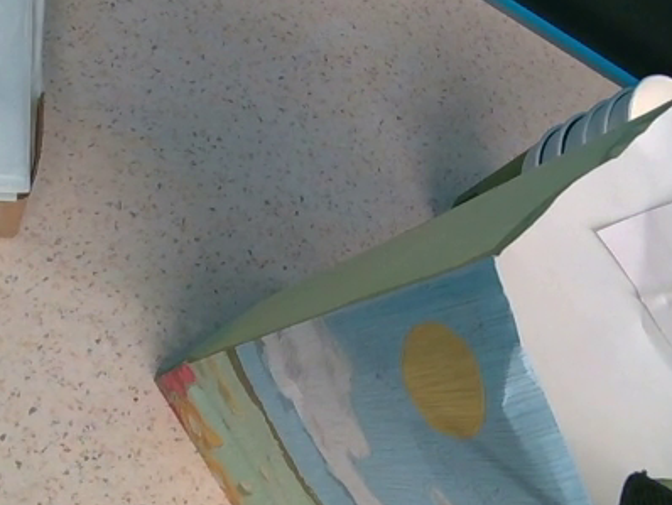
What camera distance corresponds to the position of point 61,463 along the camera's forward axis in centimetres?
32.7

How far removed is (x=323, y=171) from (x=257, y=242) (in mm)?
78

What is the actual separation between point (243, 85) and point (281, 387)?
0.272 meters

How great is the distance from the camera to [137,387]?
1.174 feet

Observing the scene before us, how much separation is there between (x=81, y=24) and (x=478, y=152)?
321 mm

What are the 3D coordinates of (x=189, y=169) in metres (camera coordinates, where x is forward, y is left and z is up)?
(0.413, 0.093, 0.052)

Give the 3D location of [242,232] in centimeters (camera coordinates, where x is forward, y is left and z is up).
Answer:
(42.0, 6.1, 1.3)

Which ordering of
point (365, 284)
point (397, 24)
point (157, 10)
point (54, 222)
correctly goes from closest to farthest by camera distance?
point (365, 284) < point (54, 222) < point (157, 10) < point (397, 24)

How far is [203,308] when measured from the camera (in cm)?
39.2

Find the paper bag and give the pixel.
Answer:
(424, 423)

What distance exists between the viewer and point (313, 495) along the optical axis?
0.858 ft

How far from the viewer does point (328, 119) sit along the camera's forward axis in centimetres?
48.3

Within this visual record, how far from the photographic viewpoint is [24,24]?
32.0 cm

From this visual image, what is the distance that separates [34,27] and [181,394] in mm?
204

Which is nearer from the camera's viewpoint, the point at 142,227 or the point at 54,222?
the point at 54,222

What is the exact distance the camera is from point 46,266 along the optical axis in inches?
13.81

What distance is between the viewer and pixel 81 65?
0.395 m

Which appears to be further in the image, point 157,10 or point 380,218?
point 380,218
